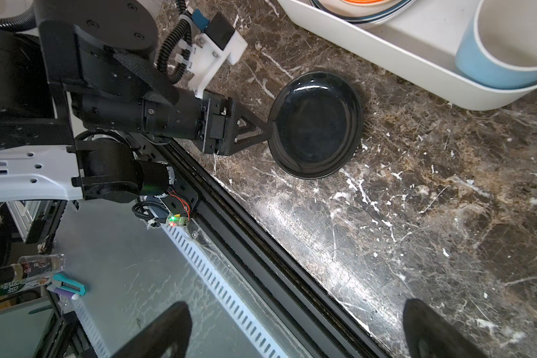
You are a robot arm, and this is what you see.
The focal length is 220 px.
**Question:** TCP to the light blue mug, side/vertical/depth components in centimetres?
**Answer:** right 23.4, then up 11.8, then forward 19.5

